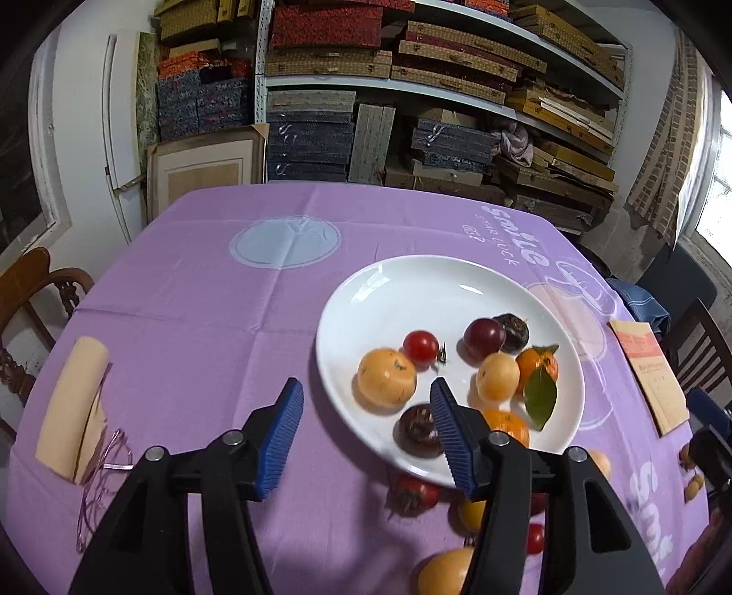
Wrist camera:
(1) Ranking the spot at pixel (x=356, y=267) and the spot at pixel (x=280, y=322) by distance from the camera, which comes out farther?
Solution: spot at pixel (x=356, y=267)
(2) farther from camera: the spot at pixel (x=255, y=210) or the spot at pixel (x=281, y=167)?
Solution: spot at pixel (x=281, y=167)
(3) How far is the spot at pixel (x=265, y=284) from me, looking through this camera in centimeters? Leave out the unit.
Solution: 31.6
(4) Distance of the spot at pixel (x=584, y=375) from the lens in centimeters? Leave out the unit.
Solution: 25.6
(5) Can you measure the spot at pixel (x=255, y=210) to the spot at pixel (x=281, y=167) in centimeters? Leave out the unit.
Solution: 86.9
